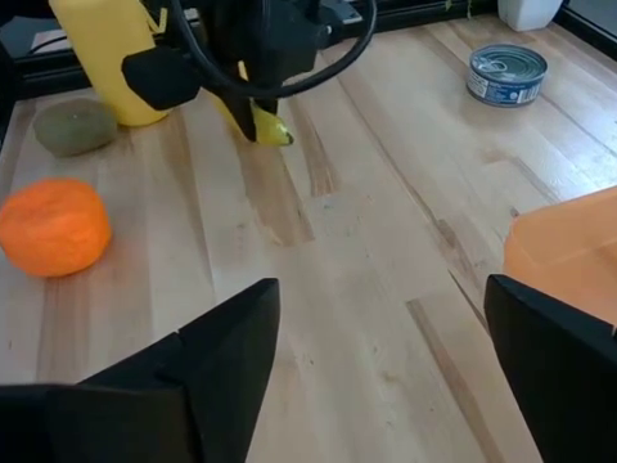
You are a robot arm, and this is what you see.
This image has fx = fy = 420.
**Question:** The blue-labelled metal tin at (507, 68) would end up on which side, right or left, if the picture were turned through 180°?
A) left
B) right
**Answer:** A

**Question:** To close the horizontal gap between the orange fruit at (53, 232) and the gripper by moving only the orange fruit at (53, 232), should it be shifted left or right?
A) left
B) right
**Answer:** B

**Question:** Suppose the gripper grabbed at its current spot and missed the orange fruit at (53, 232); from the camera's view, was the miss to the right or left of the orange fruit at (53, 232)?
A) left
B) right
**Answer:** B

